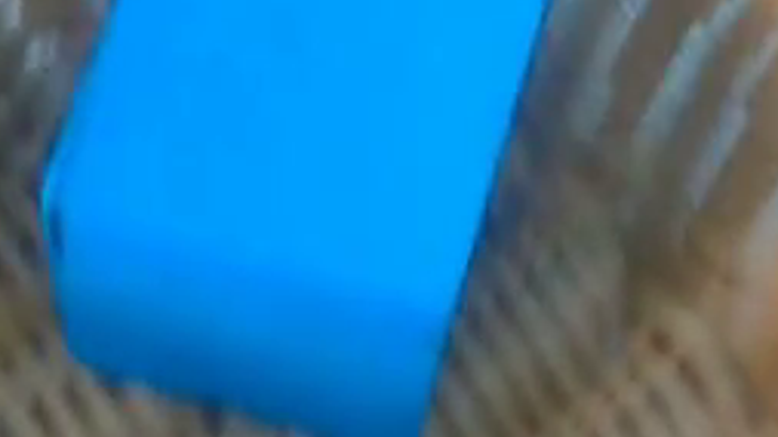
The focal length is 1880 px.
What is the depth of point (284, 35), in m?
0.223
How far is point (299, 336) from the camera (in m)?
0.224
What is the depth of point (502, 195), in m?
0.272
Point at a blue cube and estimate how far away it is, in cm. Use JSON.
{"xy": [290, 115], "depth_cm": 21.8}
